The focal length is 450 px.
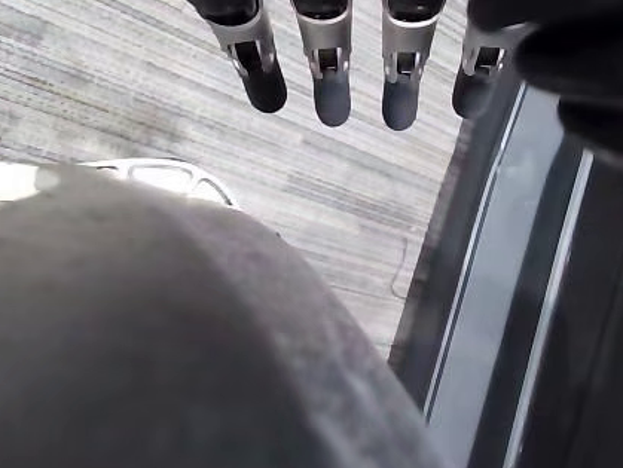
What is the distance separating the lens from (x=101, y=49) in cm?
56.3

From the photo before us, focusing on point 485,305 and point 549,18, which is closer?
point 549,18

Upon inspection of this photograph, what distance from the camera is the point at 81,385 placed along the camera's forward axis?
88mm

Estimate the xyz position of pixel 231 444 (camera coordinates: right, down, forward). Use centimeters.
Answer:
(-1.3, 3.6, 8.0)

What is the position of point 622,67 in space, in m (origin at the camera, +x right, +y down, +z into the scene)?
(0.042, -0.022, 0.055)

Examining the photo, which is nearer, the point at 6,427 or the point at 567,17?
the point at 567,17

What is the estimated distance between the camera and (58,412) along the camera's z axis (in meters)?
0.08

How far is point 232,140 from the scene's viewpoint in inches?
24.41

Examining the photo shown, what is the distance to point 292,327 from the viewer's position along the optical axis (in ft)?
0.35

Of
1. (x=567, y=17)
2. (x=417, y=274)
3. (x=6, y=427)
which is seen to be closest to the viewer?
(x=567, y=17)

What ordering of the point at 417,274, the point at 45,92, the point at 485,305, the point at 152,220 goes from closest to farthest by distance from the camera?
the point at 152,220 < the point at 45,92 < the point at 485,305 < the point at 417,274

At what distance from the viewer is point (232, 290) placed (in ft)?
0.37

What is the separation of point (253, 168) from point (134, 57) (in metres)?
0.19

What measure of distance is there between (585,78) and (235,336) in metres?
0.08

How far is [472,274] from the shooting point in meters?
0.62

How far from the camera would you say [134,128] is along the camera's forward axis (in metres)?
0.58

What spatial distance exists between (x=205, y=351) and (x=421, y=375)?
617mm

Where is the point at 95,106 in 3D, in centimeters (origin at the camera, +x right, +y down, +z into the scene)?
(-24.4, -14.8, 56.8)

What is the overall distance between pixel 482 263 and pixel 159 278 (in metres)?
0.58

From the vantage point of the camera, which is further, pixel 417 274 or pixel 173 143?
pixel 417 274

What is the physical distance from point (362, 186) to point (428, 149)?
134 millimetres

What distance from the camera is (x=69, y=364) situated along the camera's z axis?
9.2cm

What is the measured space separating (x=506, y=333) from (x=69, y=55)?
67.0cm
